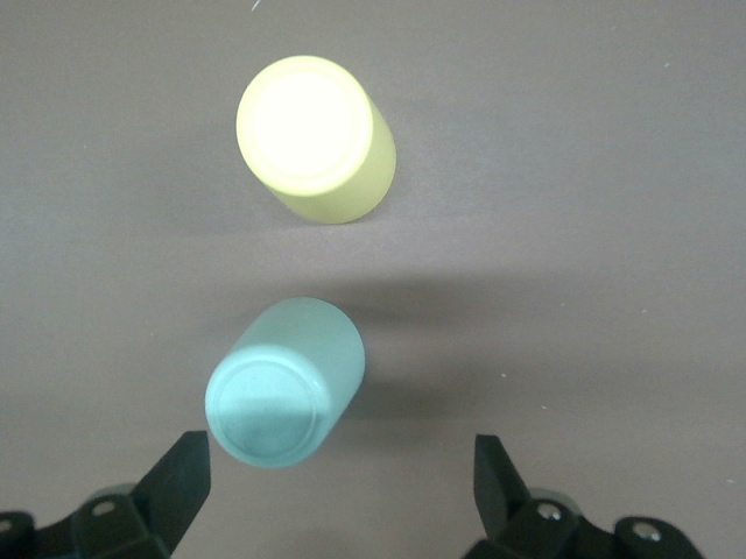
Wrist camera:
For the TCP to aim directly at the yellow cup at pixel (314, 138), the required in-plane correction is 0.01 m left and 0.11 m up.
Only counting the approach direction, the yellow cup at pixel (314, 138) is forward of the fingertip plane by 0.03 m.
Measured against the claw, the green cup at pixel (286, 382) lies left.
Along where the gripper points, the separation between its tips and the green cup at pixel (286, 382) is 0.03 m.
